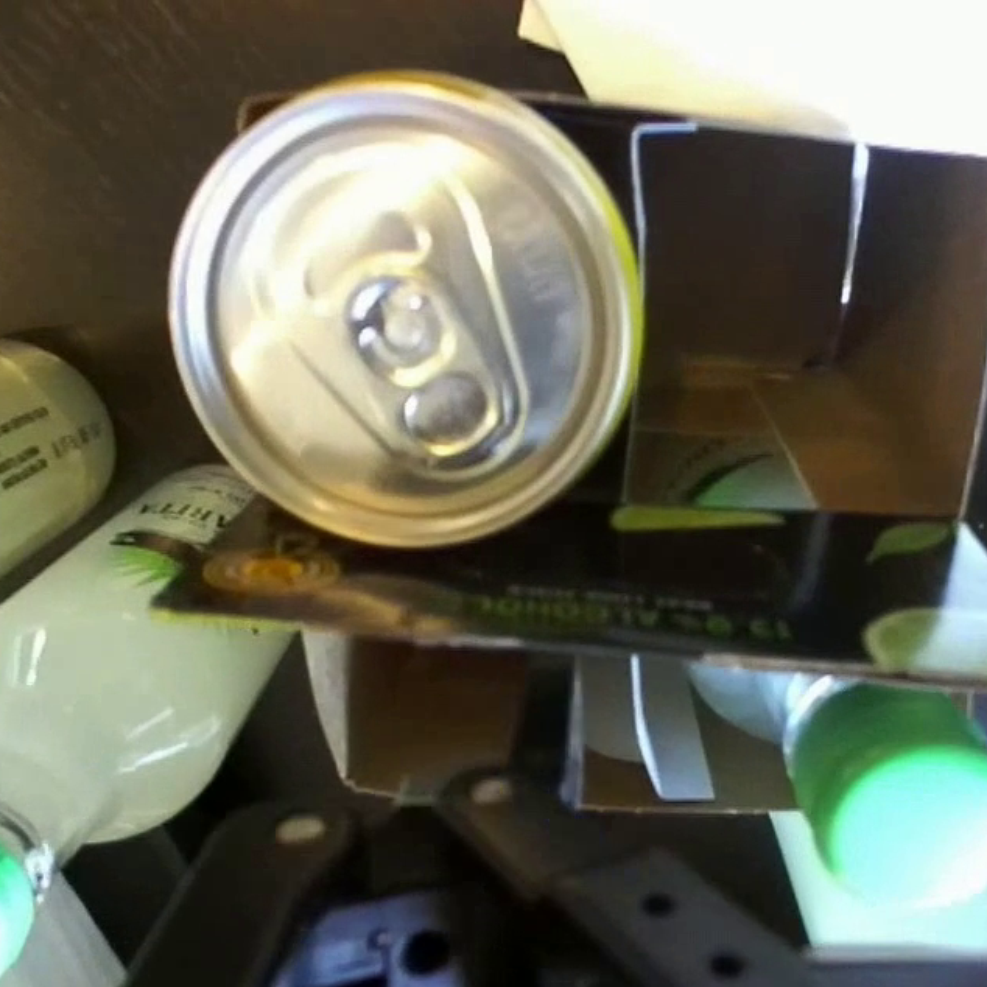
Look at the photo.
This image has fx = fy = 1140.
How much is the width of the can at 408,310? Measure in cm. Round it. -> 6 centimeters wide.
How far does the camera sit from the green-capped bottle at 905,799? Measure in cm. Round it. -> That's 14 centimeters.
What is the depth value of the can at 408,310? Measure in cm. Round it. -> Roughly 14 centimeters from the viewpoint.
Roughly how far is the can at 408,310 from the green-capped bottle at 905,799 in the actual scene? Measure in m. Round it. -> 0.08 meters or so.
